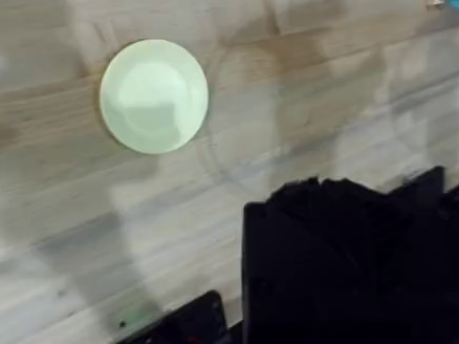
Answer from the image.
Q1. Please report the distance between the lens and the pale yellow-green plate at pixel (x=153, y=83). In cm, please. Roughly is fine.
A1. Somewhere near 39cm.

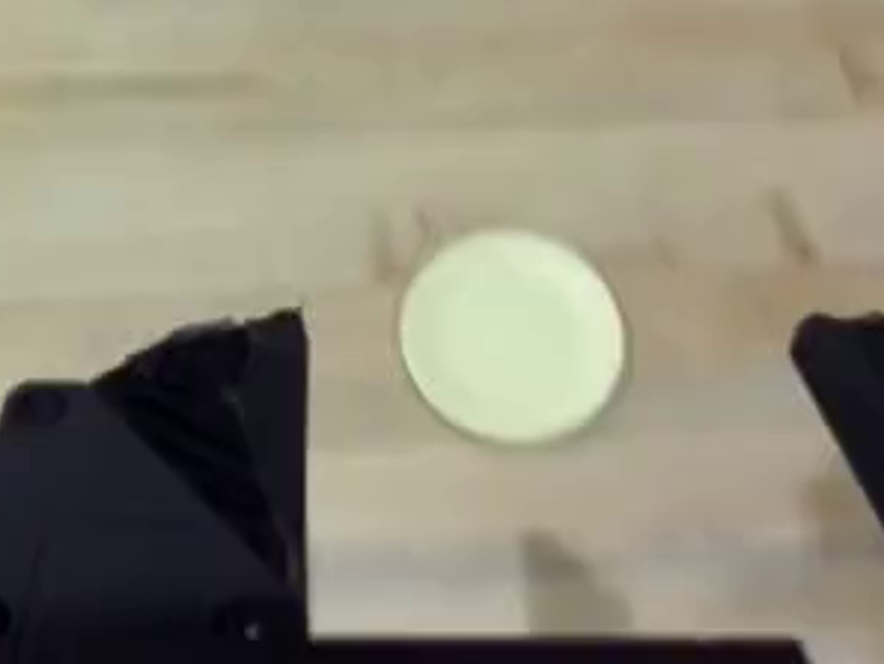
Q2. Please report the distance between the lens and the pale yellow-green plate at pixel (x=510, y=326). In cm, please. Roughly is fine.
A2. Somewhere near 57cm.

